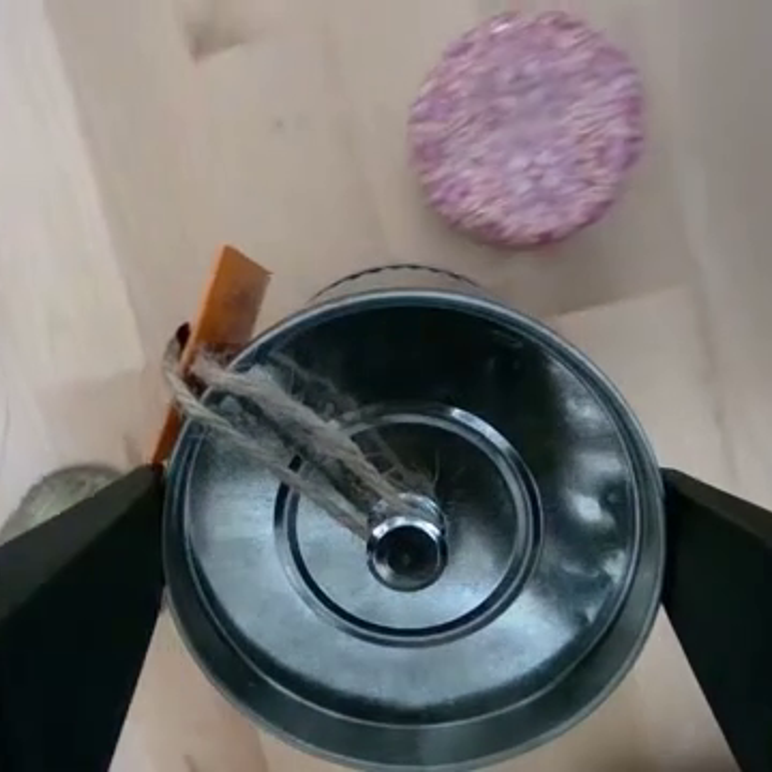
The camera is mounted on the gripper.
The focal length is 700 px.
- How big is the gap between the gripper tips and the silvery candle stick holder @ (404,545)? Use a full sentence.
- The distance from the fingertips to the silvery candle stick holder @ (404,545) is 1.2 centimetres.
